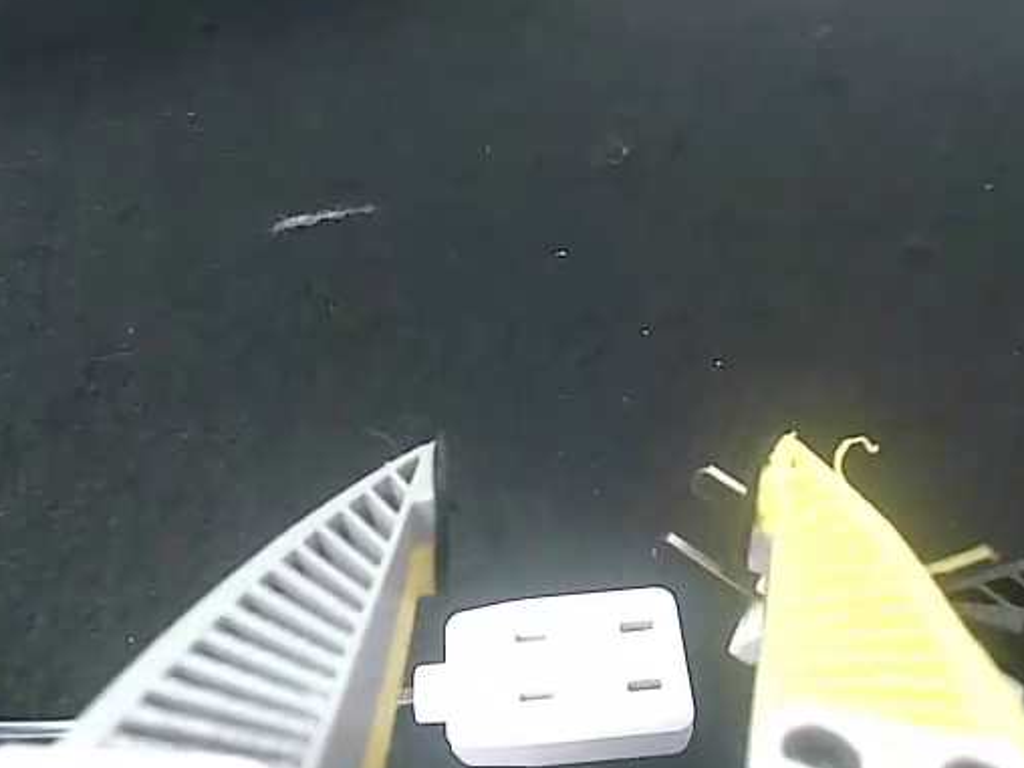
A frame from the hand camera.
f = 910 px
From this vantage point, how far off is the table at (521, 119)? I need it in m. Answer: approximately 0.354 metres
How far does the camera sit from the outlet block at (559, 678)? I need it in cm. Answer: approximately 18.4 centimetres
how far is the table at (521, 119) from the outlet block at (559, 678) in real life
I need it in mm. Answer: approximately 227 millimetres
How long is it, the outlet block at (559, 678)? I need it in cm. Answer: approximately 5.6 centimetres
